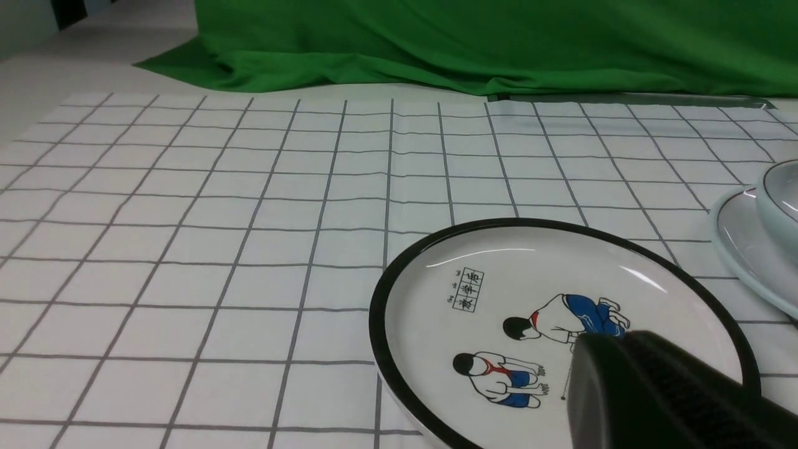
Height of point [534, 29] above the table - 60 mm
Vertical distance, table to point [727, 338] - 22 mm
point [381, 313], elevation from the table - 23 mm
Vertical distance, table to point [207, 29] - 43 mm
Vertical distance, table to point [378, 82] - 0 mm
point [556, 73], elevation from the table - 19 mm
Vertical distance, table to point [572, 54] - 36 mm
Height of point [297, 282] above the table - 0 mm
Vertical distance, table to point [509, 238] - 16 mm
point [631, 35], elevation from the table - 59 mm
